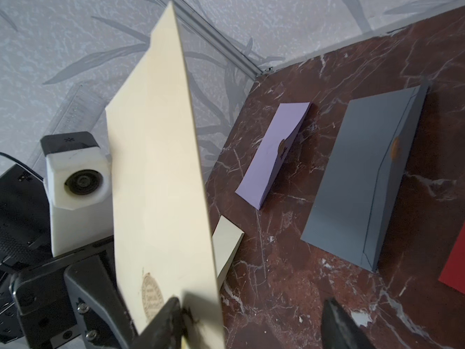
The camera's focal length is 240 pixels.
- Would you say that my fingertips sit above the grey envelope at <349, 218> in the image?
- No
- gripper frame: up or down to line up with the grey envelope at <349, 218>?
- Down
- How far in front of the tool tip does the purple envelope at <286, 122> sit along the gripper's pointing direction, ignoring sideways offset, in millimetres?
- 428 mm
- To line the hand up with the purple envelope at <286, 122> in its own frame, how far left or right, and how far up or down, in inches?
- 2.9 in right and 1.8 in down
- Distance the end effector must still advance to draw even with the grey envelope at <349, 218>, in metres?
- 0.180 m
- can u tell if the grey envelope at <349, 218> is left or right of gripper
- Right
